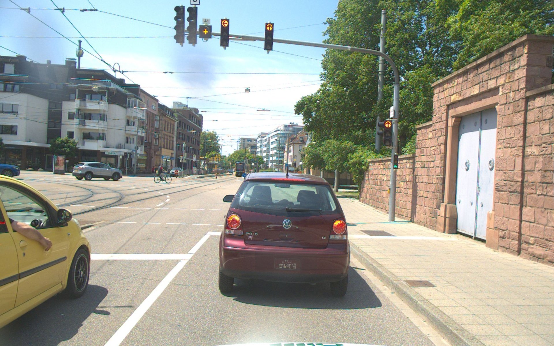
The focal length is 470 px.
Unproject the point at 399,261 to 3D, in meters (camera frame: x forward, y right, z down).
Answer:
(7.66, 1.94, 1.43)

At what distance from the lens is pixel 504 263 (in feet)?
25.1

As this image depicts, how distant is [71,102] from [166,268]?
70.8m

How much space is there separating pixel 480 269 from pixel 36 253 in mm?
5996

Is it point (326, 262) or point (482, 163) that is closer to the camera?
point (326, 262)

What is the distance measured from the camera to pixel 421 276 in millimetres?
6474

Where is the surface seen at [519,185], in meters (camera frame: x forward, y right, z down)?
(8.62, 4.40, 0.28)

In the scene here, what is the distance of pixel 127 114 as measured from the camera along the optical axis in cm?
7551

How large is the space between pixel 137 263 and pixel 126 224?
5.06 m

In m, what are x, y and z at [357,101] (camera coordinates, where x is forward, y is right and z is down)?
(24.89, 4.08, -3.52)

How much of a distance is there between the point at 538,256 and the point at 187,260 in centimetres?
596

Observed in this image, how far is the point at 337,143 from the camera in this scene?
1551 inches

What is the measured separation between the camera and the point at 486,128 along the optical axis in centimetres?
1068

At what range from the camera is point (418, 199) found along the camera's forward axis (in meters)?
14.5

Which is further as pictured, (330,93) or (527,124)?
(330,93)

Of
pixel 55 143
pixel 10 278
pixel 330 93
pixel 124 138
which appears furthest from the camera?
pixel 124 138

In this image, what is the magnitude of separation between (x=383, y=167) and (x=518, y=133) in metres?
10.4

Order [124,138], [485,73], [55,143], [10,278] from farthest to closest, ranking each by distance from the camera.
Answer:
1. [124,138]
2. [55,143]
3. [485,73]
4. [10,278]

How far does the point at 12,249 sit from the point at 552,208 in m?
7.71

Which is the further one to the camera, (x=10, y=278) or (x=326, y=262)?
(x=326, y=262)

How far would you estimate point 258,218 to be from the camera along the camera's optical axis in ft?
17.7

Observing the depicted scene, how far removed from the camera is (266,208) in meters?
5.75

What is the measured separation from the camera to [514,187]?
8.77 meters
